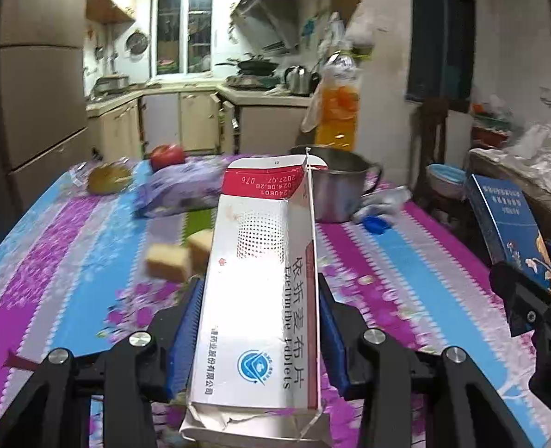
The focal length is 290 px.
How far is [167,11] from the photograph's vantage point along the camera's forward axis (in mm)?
2525

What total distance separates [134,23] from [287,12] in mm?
1959

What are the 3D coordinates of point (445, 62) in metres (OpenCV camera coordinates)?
(1.238, -1.129, 1.503)

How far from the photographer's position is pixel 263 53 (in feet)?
8.156

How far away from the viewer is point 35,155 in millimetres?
608

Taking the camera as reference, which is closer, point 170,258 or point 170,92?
point 170,258

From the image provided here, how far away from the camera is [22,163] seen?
54.7cm

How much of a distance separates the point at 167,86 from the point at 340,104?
287.6cm

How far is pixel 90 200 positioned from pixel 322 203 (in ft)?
1.391

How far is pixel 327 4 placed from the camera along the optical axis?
137.0 cm

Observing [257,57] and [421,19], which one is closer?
[421,19]

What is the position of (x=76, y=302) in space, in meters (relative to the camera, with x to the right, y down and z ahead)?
(-0.222, 0.091, 0.252)

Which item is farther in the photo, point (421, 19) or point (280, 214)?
point (421, 19)

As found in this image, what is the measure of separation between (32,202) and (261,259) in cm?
85.2

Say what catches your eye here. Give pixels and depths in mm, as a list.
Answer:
- steel pot (341, 185): 418 mm
- white-and-red tablet box (258, 308): 106 mm
- floral table (38, 280): 264 mm

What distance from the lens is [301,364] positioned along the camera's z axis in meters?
0.087

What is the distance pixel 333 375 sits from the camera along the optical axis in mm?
74

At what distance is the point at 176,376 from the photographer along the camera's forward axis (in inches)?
2.71
